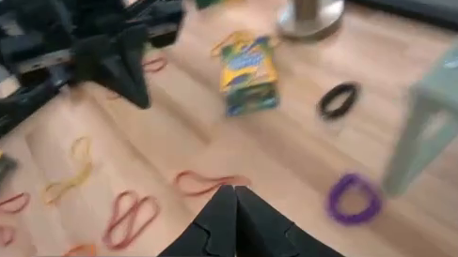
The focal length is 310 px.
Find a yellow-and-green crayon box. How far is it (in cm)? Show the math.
Position in the image: (247, 85)
Endpoints: (221, 76), (274, 69)
Span in the image = √((274 − 221)² + (76 − 69)²) = 53 px
Actual span ≈ 7.4 cm
Distance = focal length × actual span ÷ span in the image = 310 × 7.4 ÷ 53 = 43.3 cm
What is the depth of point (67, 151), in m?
0.481
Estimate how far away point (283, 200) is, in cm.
32.9
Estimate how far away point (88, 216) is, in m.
0.397
